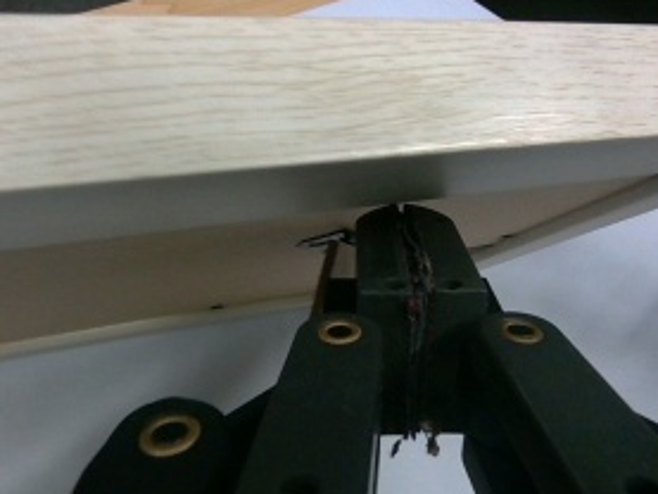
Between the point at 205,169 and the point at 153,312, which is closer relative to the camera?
the point at 205,169

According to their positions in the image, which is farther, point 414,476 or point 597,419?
point 414,476

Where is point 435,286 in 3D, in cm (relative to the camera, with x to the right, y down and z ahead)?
(1.7, 0.6, 8.1)

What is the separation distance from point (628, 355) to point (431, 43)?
0.256 meters

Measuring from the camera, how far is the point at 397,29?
0.263 feet

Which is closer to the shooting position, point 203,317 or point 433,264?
point 433,264

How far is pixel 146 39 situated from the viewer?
0.225 ft

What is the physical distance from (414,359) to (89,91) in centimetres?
6.0

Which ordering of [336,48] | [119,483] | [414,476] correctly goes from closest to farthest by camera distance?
[119,483] → [336,48] → [414,476]

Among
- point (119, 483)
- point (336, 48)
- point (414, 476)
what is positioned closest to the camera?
point (119, 483)

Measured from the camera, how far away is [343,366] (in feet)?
0.218

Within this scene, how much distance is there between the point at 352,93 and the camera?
0.246ft

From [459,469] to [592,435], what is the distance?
18.7 centimetres

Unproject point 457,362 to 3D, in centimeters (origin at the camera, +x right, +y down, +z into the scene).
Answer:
(2.0, 1.8, 8.2)

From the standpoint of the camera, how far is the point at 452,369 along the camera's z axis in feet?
0.270

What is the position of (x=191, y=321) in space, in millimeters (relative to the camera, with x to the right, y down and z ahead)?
(-64, 35, 243)

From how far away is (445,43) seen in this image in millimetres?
82

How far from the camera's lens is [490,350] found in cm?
7.0

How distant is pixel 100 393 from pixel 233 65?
0.189 metres

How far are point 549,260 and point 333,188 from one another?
0.839 ft

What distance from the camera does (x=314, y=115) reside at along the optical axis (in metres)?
0.073

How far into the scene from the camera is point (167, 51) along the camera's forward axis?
0.226 feet

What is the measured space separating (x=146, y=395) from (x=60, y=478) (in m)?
0.041
